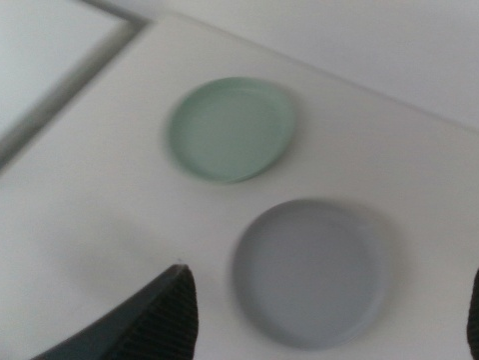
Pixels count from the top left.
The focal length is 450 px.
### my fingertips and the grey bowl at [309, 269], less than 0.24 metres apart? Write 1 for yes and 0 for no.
0

